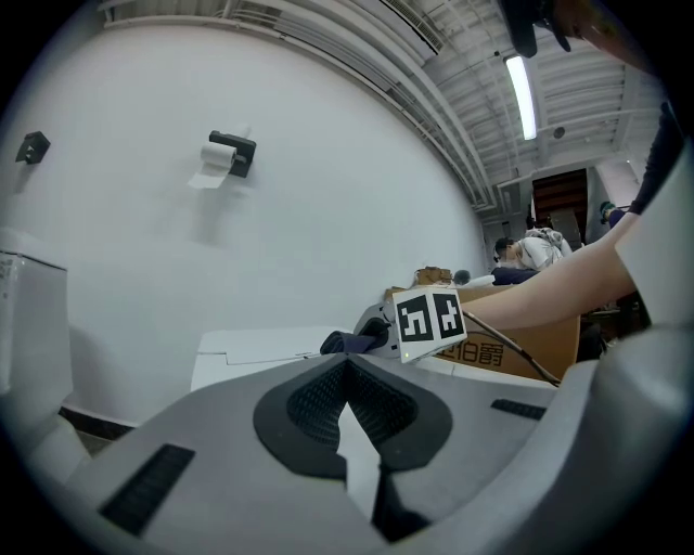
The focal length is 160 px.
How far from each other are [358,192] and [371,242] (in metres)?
0.278

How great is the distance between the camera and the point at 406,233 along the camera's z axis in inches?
40.90

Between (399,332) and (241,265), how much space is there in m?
0.522

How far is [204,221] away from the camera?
0.417 metres

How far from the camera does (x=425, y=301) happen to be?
16.7 centimetres

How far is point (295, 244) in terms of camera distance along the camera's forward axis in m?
0.603

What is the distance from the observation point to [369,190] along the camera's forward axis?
2.841ft

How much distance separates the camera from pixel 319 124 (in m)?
0.695

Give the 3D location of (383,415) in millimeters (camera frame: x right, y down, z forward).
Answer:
(18, 71, 67)

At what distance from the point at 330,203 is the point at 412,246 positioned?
0.654m

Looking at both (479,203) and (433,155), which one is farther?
(479,203)

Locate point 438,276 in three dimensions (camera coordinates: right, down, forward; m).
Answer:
(0.547, 0.010, 0.920)

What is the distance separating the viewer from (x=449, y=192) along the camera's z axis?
5.799 ft

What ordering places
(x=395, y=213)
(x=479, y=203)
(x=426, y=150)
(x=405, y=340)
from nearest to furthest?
1. (x=405, y=340)
2. (x=395, y=213)
3. (x=426, y=150)
4. (x=479, y=203)

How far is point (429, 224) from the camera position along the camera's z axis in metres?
1.277

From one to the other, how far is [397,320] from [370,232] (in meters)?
0.702

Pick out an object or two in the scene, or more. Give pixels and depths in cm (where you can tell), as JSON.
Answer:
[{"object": "plain white wall", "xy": [325, 196], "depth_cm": 69.5}, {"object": "strip light", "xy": [521, 92]}, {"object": "dark toilet paper holder", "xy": [244, 156], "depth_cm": 44.2}]

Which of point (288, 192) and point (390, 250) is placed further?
point (390, 250)
